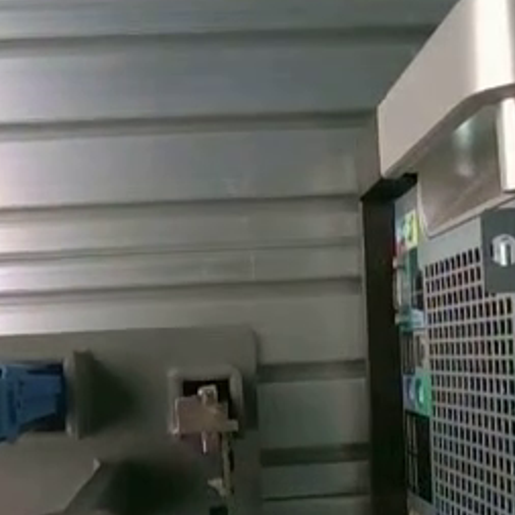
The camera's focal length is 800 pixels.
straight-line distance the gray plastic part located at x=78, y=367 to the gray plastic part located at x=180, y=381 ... 0.045m.
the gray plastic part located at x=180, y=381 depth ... 0.337m.
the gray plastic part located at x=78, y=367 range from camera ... 0.344m.
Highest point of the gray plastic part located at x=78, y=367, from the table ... 0.045m.
